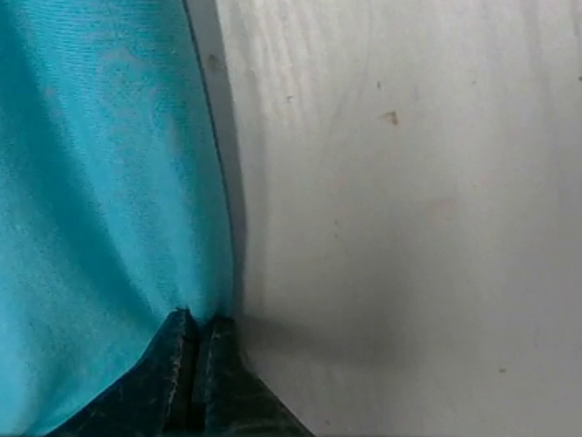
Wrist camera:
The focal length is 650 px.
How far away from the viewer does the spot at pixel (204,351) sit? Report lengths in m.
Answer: 0.116
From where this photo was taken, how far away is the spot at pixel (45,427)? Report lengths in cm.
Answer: 14.6
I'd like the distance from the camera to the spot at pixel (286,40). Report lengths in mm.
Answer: 130
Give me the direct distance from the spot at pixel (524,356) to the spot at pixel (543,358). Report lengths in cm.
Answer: 0.4
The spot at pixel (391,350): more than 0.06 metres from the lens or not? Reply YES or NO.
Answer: YES.
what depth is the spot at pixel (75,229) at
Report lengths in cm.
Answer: 13.1
